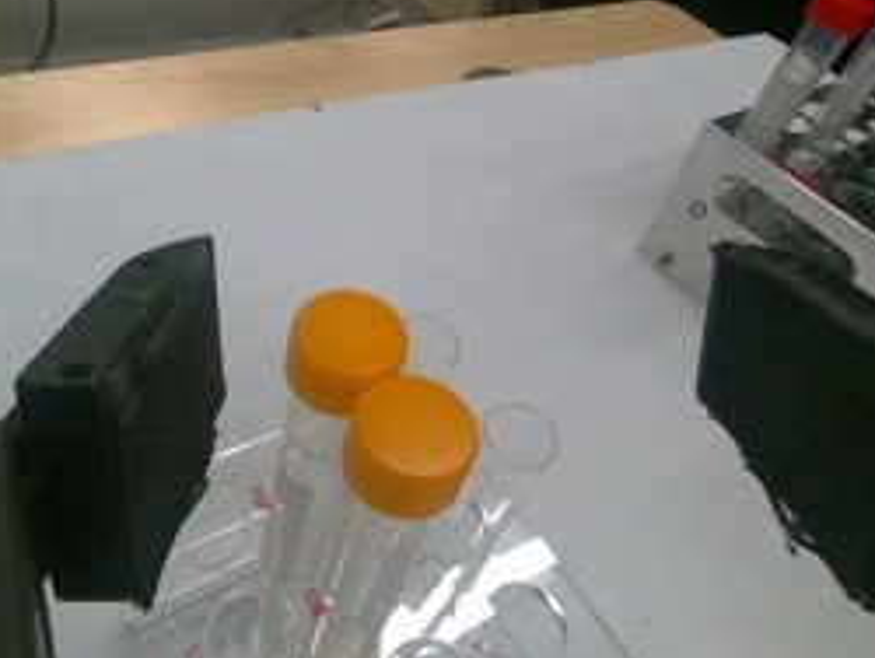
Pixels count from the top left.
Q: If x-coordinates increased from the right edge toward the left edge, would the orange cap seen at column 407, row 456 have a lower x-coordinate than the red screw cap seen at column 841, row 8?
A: no
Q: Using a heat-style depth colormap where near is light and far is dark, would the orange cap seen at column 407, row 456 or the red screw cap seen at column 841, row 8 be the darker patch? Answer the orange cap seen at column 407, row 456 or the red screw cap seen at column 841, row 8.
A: the red screw cap
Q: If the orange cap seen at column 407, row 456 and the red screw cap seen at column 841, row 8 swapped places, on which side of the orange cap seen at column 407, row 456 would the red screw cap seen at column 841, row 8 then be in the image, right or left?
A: left
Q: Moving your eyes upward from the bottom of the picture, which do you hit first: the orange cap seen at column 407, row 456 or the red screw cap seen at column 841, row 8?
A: the orange cap
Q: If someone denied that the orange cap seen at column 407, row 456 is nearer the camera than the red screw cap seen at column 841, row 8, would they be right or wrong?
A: wrong
